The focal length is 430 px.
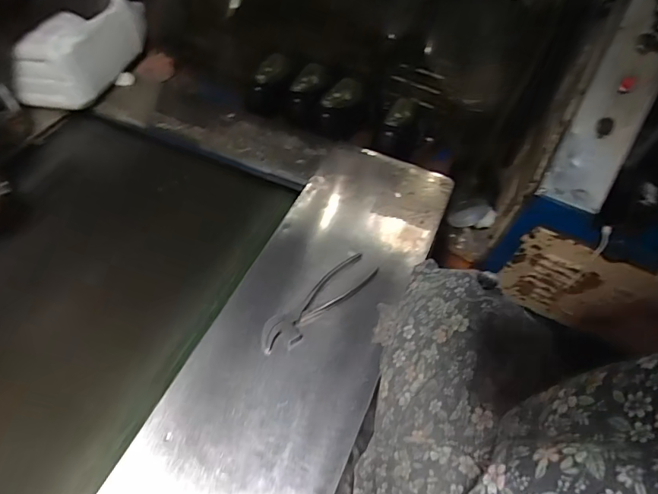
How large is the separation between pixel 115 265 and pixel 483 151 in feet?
2.880

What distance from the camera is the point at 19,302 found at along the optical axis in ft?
2.301

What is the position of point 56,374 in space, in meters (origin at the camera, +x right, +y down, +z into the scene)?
(-0.463, 0.216, 0.726)

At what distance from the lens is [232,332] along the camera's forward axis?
0.545m

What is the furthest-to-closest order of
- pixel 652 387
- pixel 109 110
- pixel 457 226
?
1. pixel 457 226
2. pixel 109 110
3. pixel 652 387

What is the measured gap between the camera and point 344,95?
0.850 meters

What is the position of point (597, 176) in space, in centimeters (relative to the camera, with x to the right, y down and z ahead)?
(59.1, -15.5, 94.1)

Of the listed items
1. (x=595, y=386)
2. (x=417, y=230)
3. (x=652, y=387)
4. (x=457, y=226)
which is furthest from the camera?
(x=457, y=226)

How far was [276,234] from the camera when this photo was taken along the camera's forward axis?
64.4cm

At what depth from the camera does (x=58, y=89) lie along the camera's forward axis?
759 mm

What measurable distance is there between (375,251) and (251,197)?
247 mm

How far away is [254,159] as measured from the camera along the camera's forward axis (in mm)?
758

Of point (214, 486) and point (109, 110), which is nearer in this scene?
point (214, 486)

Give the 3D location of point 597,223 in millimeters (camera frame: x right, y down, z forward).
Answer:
(593, -51, 944)

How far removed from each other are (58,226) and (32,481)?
1.332 ft

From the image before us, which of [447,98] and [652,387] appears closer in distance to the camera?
[652,387]

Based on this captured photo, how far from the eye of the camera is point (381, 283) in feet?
2.022

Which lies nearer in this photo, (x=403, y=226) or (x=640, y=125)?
(x=403, y=226)

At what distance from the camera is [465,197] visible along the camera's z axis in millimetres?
1188

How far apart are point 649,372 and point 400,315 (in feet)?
1.049

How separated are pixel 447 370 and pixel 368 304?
16.3 cm

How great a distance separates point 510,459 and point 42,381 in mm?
750

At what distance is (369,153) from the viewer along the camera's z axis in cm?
78.6
